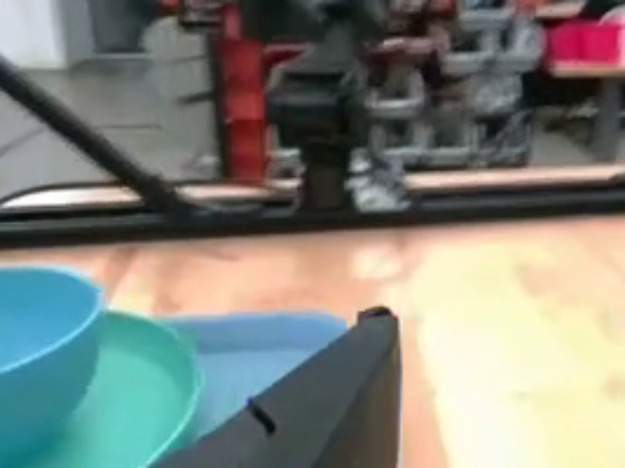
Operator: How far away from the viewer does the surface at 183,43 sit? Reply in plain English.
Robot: I'd say 280.3 cm.
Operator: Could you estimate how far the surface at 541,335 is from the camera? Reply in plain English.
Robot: Somewhere near 52.6 cm.
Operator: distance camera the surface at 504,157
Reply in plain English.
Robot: I'd estimate 238.4 cm.
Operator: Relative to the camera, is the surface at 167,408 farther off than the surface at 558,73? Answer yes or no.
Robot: no
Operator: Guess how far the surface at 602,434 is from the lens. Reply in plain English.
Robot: It's roughly 41.2 cm from the lens.
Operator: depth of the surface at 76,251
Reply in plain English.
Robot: The surface at 76,251 sits about 74.7 cm away.
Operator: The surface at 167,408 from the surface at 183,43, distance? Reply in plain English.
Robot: Straight line: 251.3 cm.
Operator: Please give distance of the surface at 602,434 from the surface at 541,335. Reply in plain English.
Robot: It's about 12.1 cm.
